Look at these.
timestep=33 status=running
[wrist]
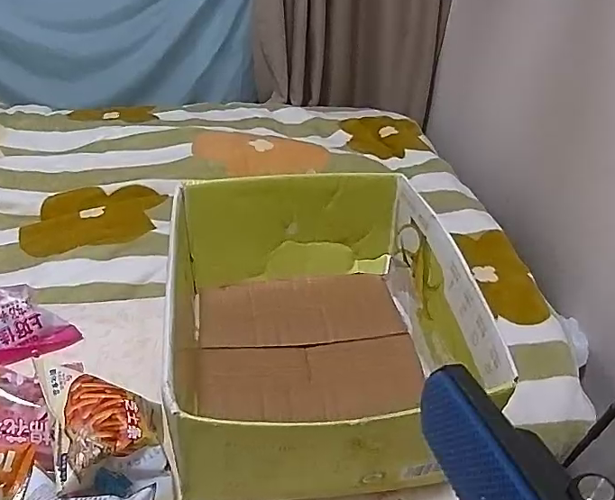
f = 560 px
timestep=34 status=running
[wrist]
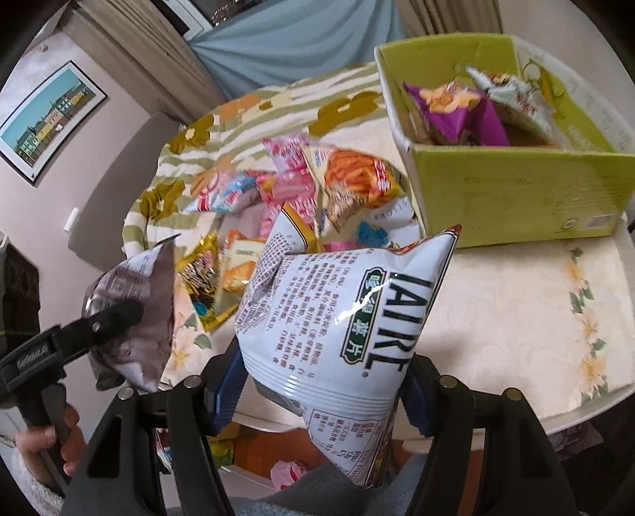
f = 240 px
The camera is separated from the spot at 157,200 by 91.2 centimeters.
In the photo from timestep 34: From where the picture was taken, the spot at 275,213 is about 26.0 centimeters away.
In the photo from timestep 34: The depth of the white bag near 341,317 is 7.4 centimeters.
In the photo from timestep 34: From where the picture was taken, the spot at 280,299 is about 8.9 centimeters away.
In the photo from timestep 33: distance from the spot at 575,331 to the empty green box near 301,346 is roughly 68.7 centimeters
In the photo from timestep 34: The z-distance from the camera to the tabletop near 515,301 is 16.1 centimeters.
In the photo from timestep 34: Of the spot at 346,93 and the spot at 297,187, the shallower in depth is the spot at 297,187.
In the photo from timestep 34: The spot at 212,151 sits 102.5 centimeters from the camera.
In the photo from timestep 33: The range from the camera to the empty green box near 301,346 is 55.4 centimeters.
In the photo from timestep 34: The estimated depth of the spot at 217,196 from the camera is 34.9 centimeters.
